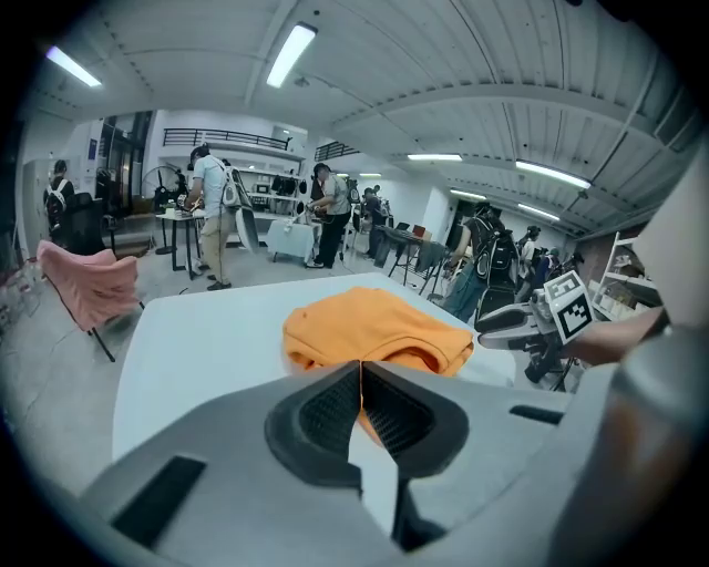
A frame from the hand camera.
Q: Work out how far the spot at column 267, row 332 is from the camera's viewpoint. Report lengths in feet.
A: 1.0
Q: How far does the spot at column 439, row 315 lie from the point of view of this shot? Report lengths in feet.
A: 1.7
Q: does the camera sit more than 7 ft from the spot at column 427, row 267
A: no
